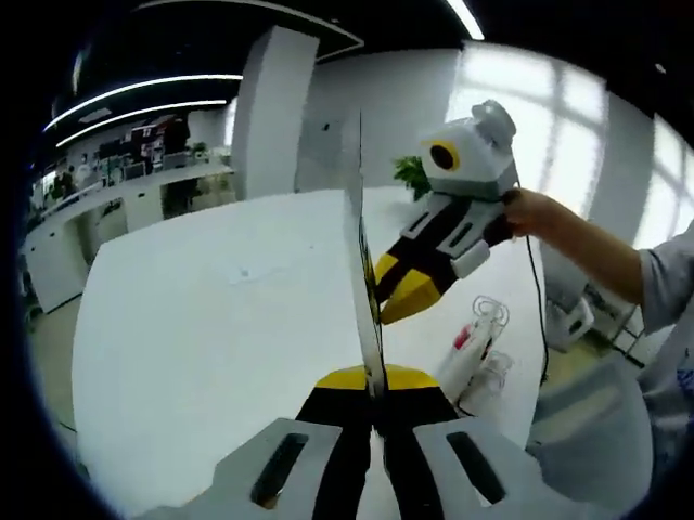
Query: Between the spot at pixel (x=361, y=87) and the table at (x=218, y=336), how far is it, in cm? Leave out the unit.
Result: 303
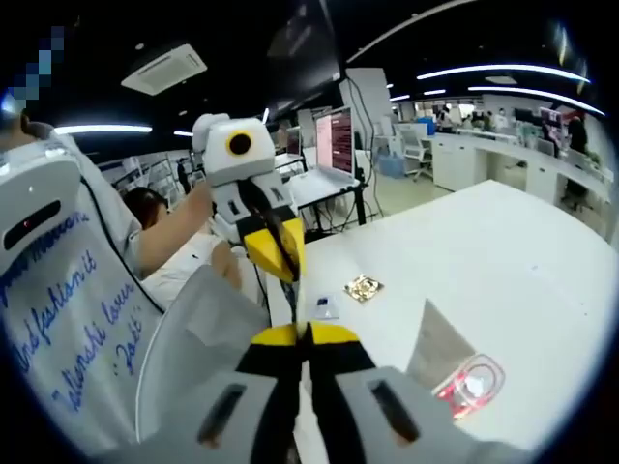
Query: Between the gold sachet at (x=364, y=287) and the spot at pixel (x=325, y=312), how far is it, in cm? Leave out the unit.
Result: 10
